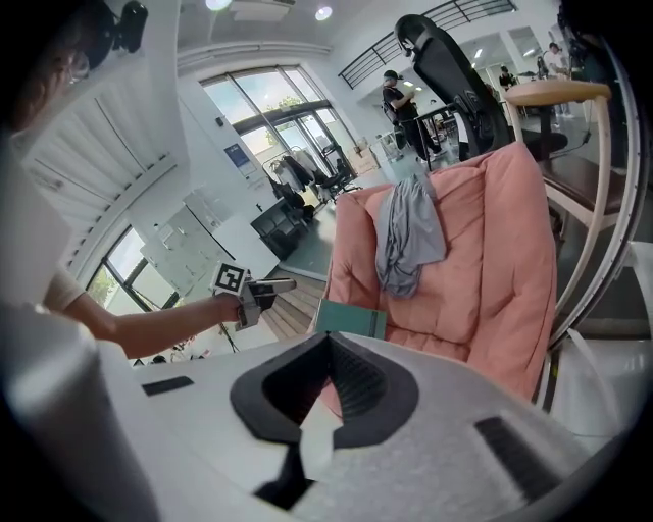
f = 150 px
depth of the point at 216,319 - 0.28 m
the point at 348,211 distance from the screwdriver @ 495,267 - not in view
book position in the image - 351,318
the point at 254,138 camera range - 2.68 m
